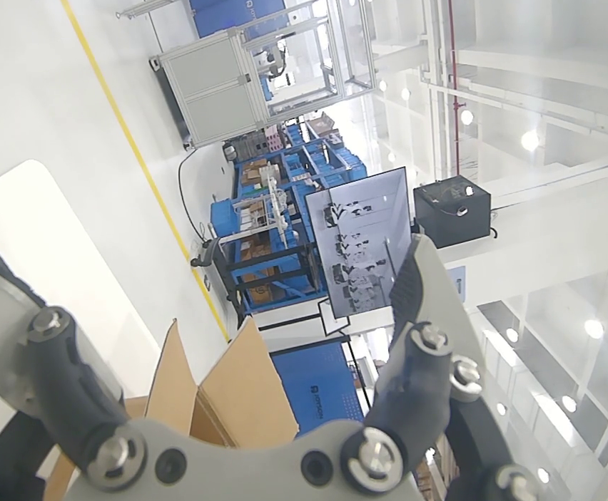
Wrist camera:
Need depth of the surface at column 409, row 139 from the camera. Tell me briefly.
=> Estimated at 636 centimeters.
What depth would a depth sensor at the camera report for the box at column 232, row 370? Tell me briefly.
=> It's 46 centimeters away.
What's the spatial distance between the box at column 232, row 370 and the surface at column 446, row 23? Tell me briefly.
=> approx 622 centimeters
Could you tell me how far apart the surface at column 254, row 177 and the surface at column 477, row 120 really are? Tell me briefly.
=> Close to 351 centimeters.
1000 centimeters — is the surface at column 433, row 44 closer than that to the camera? (yes/no)
=> yes
Estimate depth: the surface at column 134, row 24. Tell me briefly.
=> It's 268 centimeters away.
